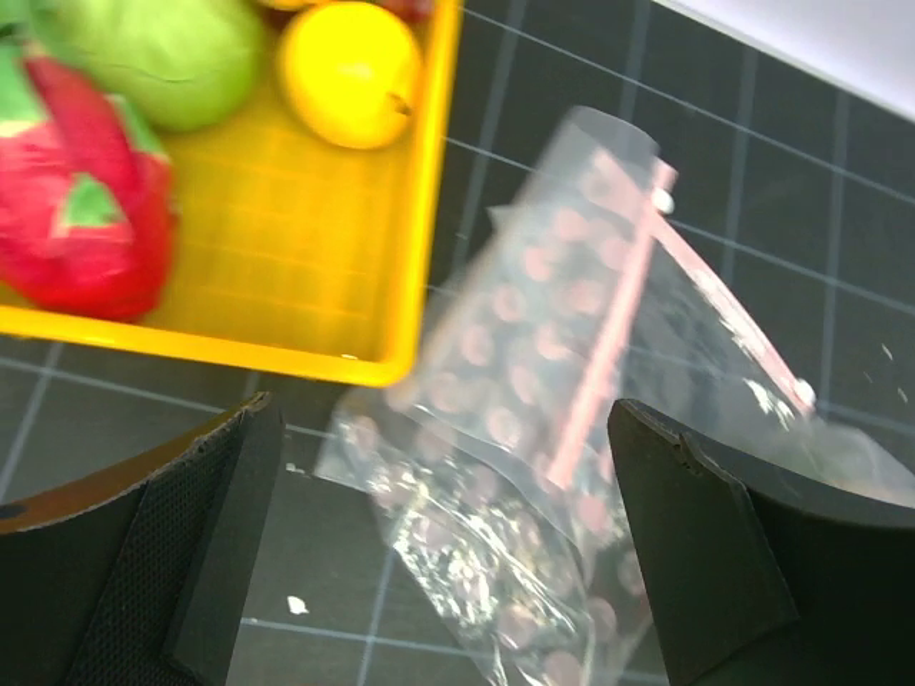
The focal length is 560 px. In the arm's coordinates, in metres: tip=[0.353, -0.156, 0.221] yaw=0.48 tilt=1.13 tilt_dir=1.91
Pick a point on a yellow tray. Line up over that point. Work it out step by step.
Yellow tray: at (296, 279)
Where the gripper would land: (362, 447)
Gap right in the image ≈ -0.039 m
Gap up in the image ≈ 0.103 m
Image right, in the arm's axes = (cos(yaw), sin(yaw)) = (cos(0.48), sin(0.48)) = (0.887, 0.462)
Image up, in the arm's axes = (-sin(yaw), cos(yaw)) = (-0.462, 0.887)
Move = gap right × image right + gap up × image up = -0.039 × (0.887, 0.462) + 0.103 × (-0.462, 0.887) = (-0.082, 0.073) m
New position = tip + move = (0.353, -0.156) + (-0.082, 0.073) = (0.271, -0.083) m
Length of the move = √((-0.082)² + 0.073²) = 0.110 m
Already lined up (within 0.02 m)? 0.110 ≥ 0.02, so no
